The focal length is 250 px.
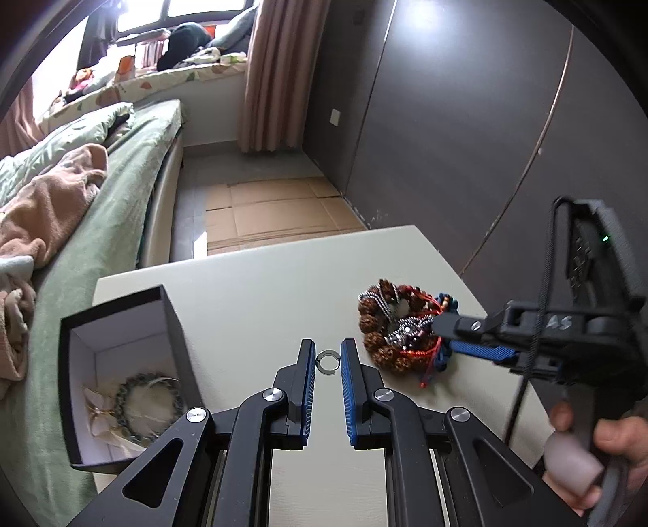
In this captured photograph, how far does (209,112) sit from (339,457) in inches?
67.38

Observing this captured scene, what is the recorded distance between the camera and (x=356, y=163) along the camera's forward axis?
1.057 m

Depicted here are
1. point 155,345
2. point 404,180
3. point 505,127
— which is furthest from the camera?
point 404,180

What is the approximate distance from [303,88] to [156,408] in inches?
64.35

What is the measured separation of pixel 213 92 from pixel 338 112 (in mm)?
789

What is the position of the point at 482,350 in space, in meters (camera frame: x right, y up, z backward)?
(0.126, -0.055, -0.166)

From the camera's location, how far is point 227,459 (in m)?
0.049

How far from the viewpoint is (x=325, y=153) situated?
1310 millimetres

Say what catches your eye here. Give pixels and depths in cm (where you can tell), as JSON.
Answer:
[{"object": "bed", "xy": [101, 202]}, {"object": "black box", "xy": [76, 365]}, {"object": "dark bead bracelet", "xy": [134, 405]}, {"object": "white table", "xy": [263, 291], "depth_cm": 23.7}, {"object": "small silver ring", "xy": [326, 361]}]

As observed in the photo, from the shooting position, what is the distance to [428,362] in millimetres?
198

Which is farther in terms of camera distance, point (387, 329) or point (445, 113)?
point (445, 113)

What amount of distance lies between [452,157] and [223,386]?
0.763 m

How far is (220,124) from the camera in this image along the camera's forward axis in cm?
125.8

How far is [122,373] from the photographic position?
14.8 cm

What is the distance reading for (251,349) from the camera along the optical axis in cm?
19.7

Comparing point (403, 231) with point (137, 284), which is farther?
point (403, 231)

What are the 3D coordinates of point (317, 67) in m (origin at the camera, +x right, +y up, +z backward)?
(-0.051, 1.340, -1.133)

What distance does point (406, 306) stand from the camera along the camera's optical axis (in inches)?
9.25
